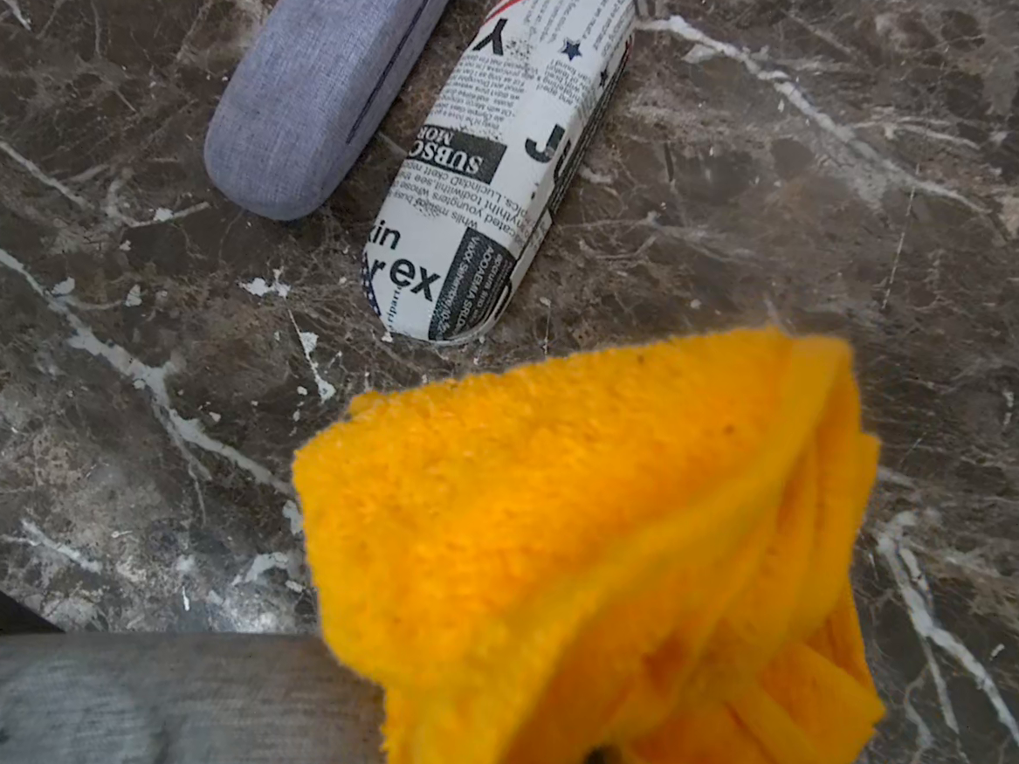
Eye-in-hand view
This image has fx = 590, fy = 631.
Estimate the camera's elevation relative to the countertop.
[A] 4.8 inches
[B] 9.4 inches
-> B
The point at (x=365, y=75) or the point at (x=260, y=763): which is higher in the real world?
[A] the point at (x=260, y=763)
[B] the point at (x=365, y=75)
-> A
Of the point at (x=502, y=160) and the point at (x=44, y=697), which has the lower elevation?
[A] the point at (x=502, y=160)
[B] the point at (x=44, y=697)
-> A
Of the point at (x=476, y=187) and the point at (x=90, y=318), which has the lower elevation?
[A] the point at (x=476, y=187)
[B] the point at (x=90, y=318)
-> B
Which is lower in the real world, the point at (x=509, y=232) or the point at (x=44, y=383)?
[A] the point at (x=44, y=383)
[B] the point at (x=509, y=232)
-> A
